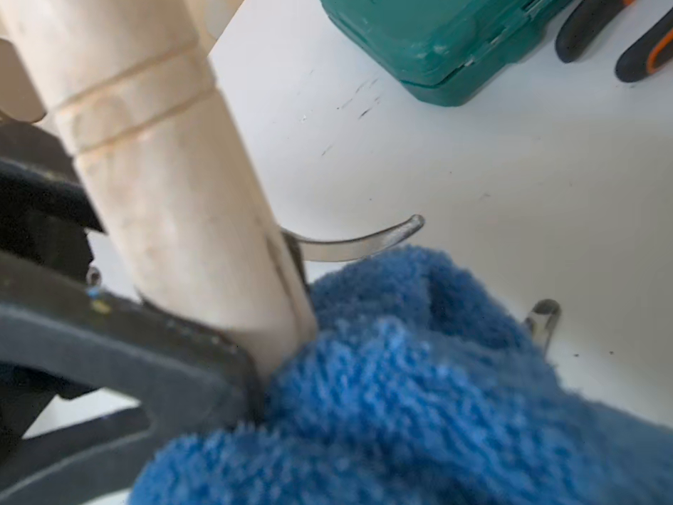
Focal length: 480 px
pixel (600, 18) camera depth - 30 centimeters
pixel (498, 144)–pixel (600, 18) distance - 8 centimeters
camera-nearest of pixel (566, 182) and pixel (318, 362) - pixel (318, 362)
